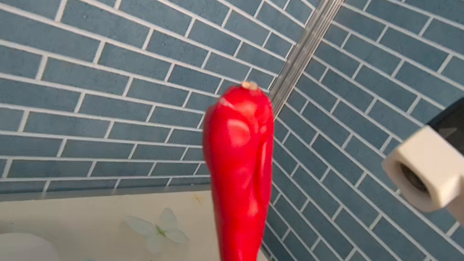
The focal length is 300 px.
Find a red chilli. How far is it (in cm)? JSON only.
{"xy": [240, 175], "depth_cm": 6.6}
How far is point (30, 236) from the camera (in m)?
0.306
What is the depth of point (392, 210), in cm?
56.4
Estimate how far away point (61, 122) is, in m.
0.469
